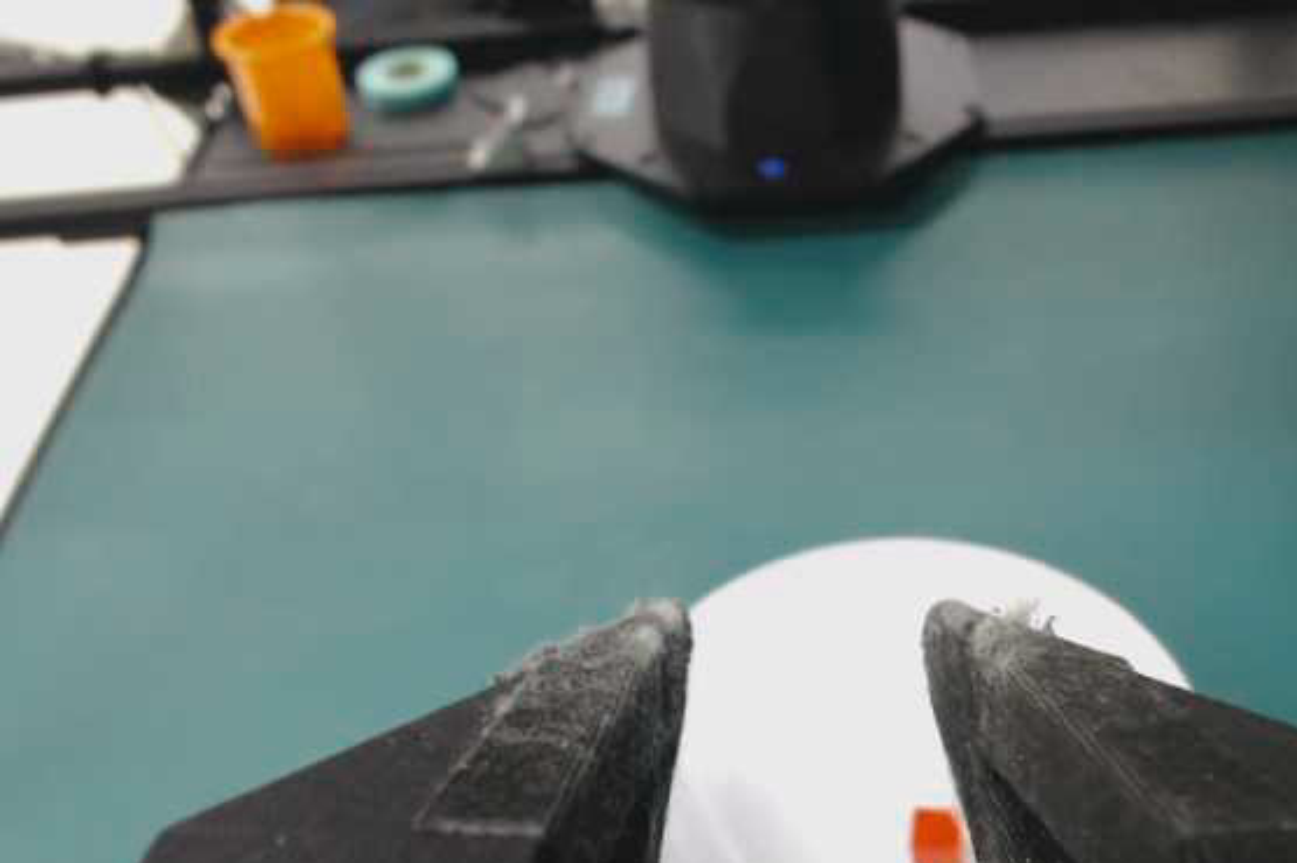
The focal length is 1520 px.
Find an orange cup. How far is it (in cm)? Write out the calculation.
Location: (276, 57)
Edge pixels: (237, 87), (339, 73)
Apparent span = √((339 − 237)² + (87 − 73)²) = 103 px
True span ≈ 5.2 cm
Distance from the camera = focal length × true span / apparent span = 1520 × 5.2 / 103 = 76.7 cm
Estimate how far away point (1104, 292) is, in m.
0.65
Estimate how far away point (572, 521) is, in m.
0.56
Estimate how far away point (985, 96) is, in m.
0.78
